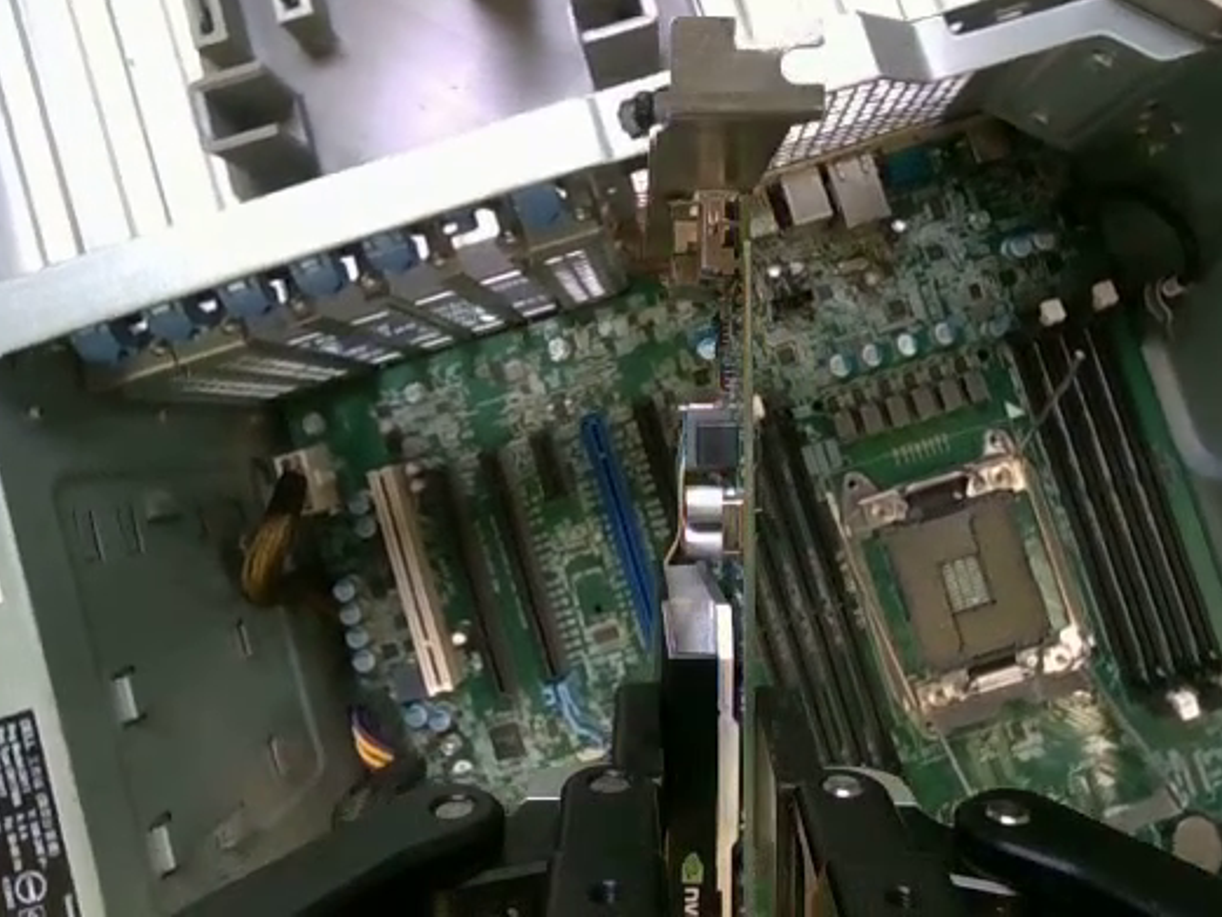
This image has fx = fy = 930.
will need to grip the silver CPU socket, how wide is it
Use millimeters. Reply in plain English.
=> It's about 77 mm across.
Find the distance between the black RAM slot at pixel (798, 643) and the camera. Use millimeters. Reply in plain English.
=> Somewhere near 341 mm.
